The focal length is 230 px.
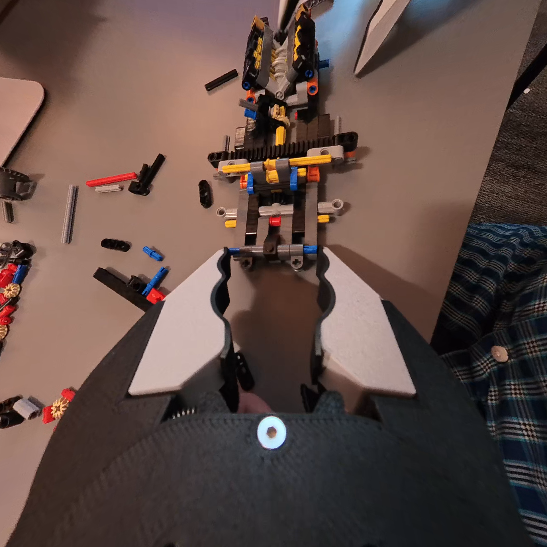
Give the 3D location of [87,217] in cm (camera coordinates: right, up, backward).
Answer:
(-15.9, 4.8, -19.6)

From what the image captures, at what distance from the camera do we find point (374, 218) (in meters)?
0.153

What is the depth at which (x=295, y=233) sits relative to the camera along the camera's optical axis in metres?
0.148

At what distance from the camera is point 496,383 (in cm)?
14.9

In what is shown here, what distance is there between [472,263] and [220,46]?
0.317m

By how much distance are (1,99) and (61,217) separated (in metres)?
0.193

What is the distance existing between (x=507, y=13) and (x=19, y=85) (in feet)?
1.528

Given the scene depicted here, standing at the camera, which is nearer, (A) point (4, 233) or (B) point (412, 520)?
(B) point (412, 520)

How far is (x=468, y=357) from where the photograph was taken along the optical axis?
0.169 meters

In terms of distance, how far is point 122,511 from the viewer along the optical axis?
39 millimetres

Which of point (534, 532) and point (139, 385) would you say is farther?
point (534, 532)

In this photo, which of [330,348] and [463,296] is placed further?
[463,296]

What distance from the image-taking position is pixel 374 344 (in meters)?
0.073

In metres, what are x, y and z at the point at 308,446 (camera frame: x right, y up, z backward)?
(0.007, -0.035, -0.047)

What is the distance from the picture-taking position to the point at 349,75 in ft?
0.605

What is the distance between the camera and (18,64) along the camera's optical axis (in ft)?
0.894

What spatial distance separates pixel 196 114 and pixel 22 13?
1.116 feet

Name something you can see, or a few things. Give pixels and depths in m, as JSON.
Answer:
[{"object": "grey table", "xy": [399, 165], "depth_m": 0.159}]
